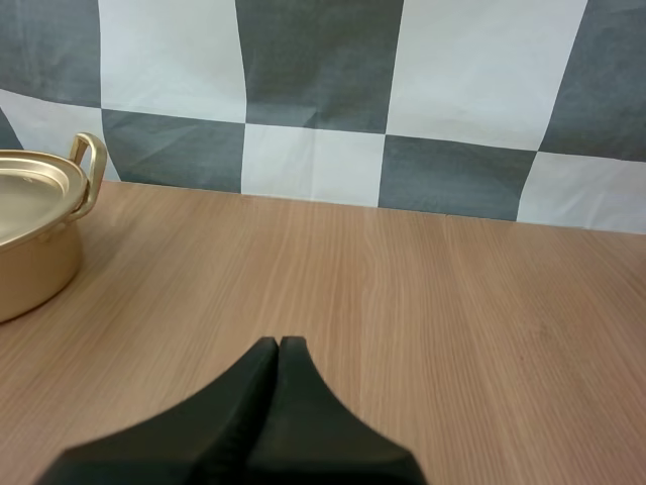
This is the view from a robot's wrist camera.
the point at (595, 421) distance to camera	239 mm
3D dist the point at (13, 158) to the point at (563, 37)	492 mm
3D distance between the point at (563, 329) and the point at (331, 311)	182 mm
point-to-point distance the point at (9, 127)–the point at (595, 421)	665 mm
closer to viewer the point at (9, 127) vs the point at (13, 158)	the point at (13, 158)
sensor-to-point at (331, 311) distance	304 mm
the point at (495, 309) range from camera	317 mm
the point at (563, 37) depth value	346 mm
